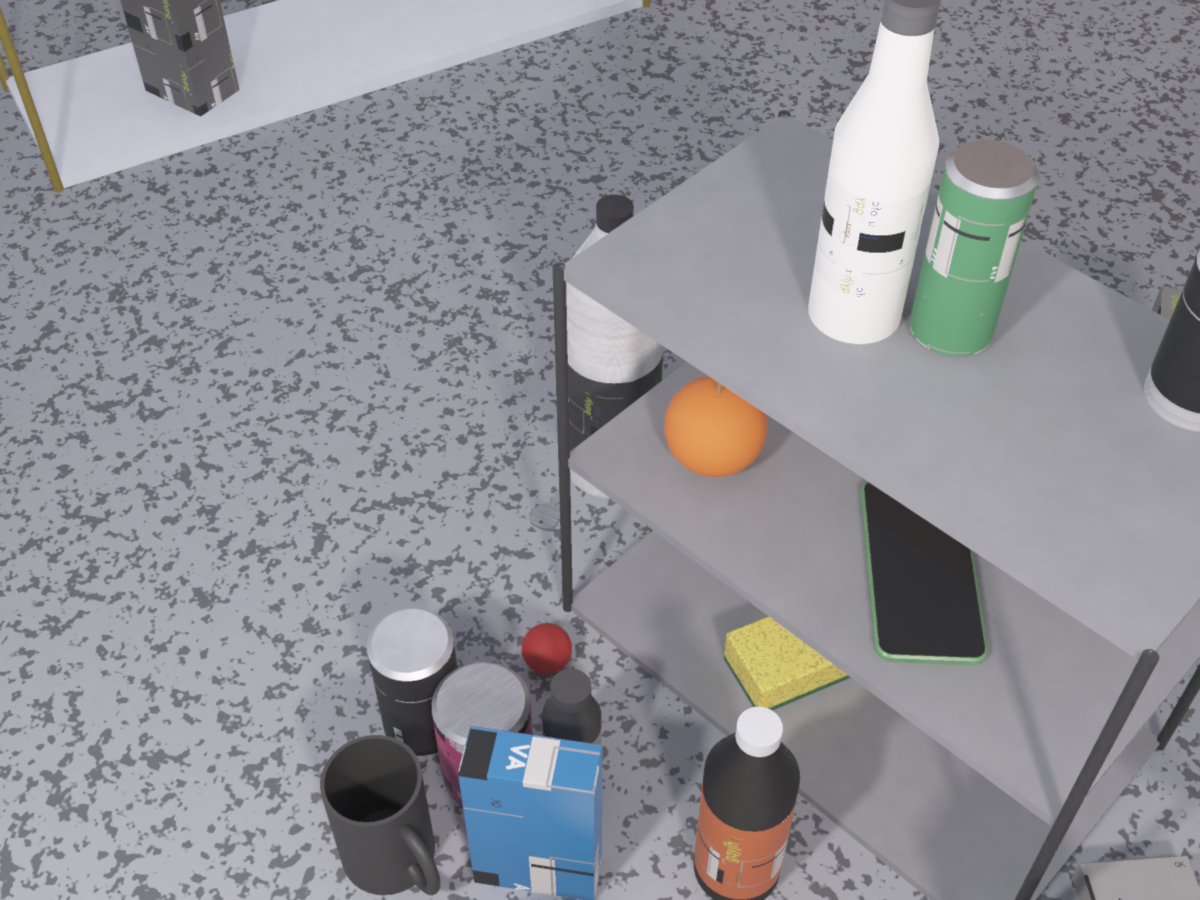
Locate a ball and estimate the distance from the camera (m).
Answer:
(546, 648), 1.188 m

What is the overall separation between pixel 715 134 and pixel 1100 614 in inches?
41.34

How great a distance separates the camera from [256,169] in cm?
166.6

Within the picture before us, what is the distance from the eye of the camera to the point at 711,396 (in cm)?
105.4

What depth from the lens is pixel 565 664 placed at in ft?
3.942

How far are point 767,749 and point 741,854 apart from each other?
11.7 centimetres

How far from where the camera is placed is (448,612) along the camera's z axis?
1259 millimetres

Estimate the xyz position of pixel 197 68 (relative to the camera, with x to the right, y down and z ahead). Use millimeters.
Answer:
(-466, -441, 1666)

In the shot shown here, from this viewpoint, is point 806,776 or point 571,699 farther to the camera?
point 806,776

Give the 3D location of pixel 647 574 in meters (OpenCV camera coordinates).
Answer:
(0.042, 0.110, 1.275)

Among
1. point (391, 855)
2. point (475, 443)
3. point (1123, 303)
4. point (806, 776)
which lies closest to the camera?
point (1123, 303)

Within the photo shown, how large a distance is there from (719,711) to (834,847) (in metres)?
0.142

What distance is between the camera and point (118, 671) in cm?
121.9

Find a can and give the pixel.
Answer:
(972, 246)

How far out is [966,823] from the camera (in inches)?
44.04

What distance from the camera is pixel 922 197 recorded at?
0.840 m

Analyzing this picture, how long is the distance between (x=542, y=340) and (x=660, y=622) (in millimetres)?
372

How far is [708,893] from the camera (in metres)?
1.086

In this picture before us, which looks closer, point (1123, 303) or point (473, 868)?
point (1123, 303)
